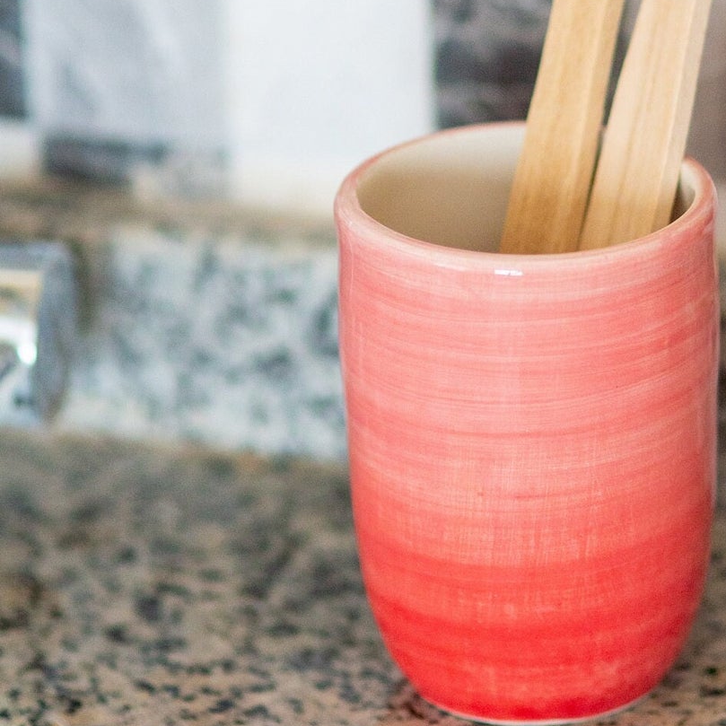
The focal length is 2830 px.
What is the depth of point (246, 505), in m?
0.768
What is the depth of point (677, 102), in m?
0.655
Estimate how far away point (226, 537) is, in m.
0.752
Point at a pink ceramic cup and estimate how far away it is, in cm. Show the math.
Location: (527, 435)
Opposite edges: (475, 129), (568, 720)
Span in the image = √((568 − 475)² + (720 − 129)²) = 598 px
Real span ≈ 13.5 cm
Depth = focal length × real span / span in the image = 2830 × 13.5 / 598 = 63.9 cm
